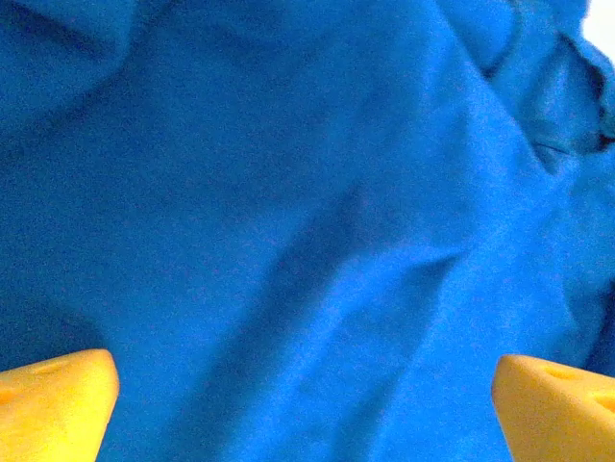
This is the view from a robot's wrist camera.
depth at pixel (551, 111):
0.20m
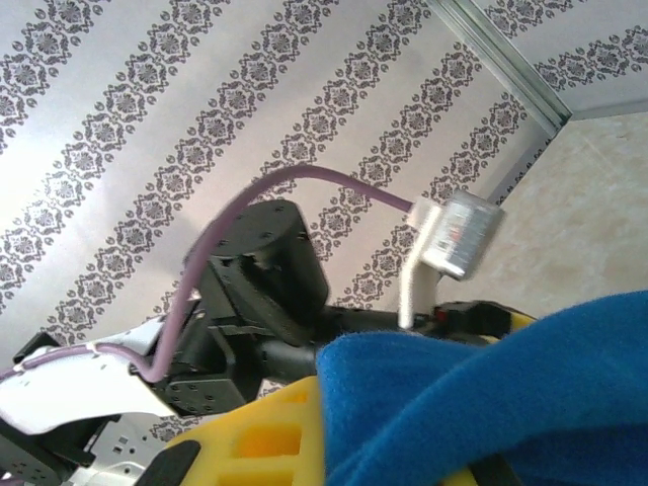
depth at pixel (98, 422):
0.40m
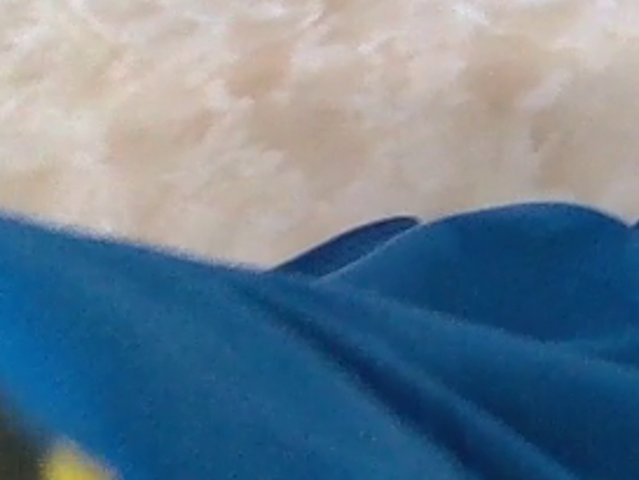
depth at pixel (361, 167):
0.41m
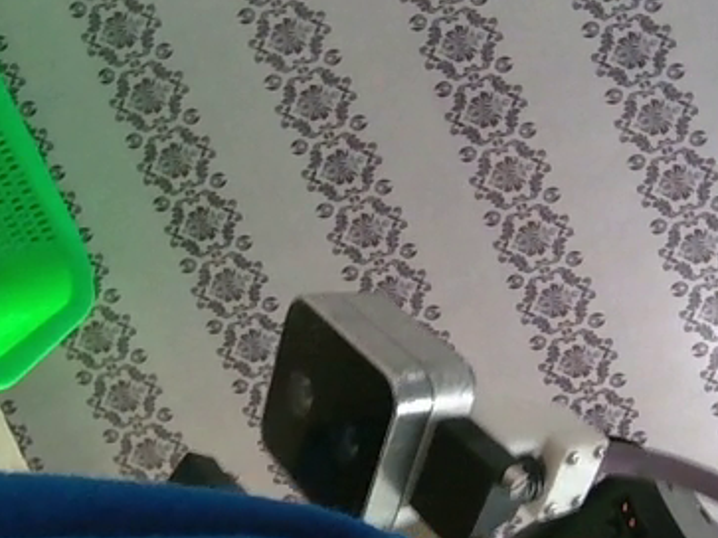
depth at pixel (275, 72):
0.68m
